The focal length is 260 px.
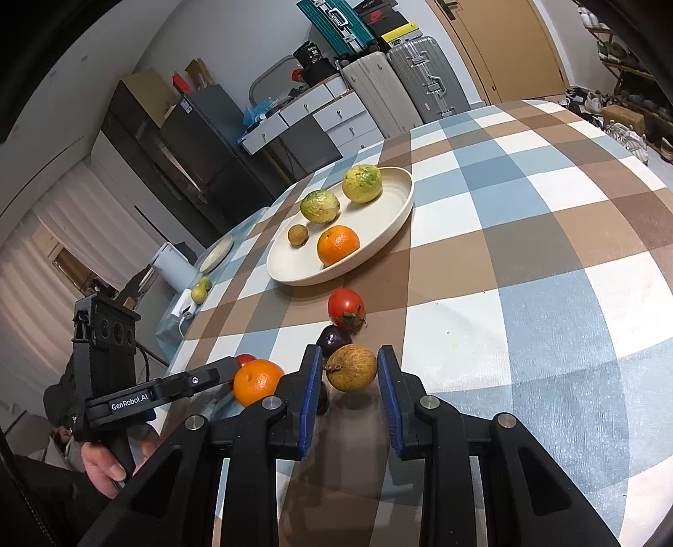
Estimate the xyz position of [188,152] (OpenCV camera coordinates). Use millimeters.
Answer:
(-1439, -1246, 1747)

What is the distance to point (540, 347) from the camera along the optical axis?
0.109 m

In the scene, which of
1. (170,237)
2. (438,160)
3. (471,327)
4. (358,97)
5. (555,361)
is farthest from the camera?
(170,237)

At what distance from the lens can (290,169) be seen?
2.124 m

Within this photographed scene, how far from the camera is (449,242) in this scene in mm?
199

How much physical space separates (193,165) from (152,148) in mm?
644

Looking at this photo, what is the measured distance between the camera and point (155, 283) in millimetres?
1083

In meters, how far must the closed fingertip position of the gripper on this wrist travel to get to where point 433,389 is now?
0.050

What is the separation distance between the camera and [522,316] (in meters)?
0.126

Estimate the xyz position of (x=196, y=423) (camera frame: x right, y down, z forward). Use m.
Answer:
(-0.049, 0.043, 0.065)

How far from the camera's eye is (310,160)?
2234 millimetres

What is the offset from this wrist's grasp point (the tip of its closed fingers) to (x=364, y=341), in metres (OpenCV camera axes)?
(0.010, 0.000, 0.053)

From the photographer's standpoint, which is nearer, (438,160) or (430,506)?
(430,506)

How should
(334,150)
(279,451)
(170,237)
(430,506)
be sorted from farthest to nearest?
(170,237)
(334,150)
(279,451)
(430,506)

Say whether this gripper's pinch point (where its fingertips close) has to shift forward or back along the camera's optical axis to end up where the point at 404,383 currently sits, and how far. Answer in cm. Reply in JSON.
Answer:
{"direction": "back", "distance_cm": 3.7}

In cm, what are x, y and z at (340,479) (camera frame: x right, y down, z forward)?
(-0.5, 10.9, 12.1)

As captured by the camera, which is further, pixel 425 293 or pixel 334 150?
pixel 334 150

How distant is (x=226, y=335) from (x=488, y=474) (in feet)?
1.053

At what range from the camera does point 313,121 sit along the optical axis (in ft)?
6.284

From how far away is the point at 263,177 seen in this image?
198.3 cm

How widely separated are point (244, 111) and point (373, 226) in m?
2.481

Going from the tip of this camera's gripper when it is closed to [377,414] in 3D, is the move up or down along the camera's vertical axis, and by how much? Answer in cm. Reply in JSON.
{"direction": "down", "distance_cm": 3.6}

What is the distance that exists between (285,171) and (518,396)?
2386 millimetres

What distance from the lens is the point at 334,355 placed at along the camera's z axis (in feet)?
0.429

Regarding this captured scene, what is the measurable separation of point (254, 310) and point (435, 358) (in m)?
0.233

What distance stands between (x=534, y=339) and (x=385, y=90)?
176.6cm

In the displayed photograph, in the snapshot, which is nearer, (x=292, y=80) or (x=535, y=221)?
(x=535, y=221)
